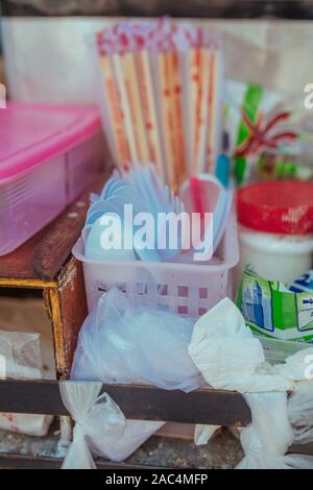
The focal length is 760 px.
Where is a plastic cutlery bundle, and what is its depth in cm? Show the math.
Location: (149, 211)
Opposite edges: (86, 223), (231, 206)
Apparent size = √((231 − 86)² + (223 − 206)²) = 146 px
True size ≈ 17.6 cm
Distance from the camera = focal length × true size ÷ apparent size = 760 × 17.6 ÷ 146 = 91.6 cm
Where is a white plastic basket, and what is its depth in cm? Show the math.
Location: (167, 278)
Opposite edges: (86, 283), (232, 274)
Apparent size = √((232 − 86)² + (283 − 274)²) = 146 px
True size ≈ 16.9 cm
Distance from the camera = focal length × true size ÷ apparent size = 760 × 16.9 ÷ 146 = 88.0 cm
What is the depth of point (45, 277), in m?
0.828
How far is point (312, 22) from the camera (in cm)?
114.2
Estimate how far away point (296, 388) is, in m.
0.832
